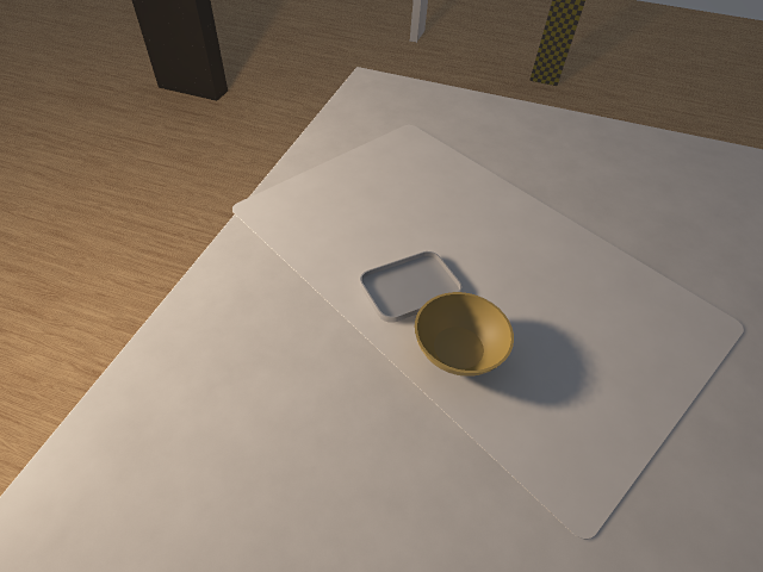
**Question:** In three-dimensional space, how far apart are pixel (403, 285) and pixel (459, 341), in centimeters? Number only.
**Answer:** 10.6

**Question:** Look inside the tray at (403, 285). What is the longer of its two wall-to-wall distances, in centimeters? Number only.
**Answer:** 11.2

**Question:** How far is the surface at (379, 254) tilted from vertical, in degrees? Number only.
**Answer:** 90

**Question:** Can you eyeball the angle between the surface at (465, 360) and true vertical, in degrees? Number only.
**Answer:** 89

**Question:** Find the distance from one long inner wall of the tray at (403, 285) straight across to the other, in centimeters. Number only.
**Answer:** 7.9

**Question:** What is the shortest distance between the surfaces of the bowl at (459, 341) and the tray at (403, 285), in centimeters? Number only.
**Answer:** 2.0

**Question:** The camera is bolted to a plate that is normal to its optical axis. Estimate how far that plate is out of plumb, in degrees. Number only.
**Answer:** 49

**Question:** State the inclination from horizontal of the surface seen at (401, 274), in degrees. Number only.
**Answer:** 0

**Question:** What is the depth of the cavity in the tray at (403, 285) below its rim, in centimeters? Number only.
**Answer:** 0.8

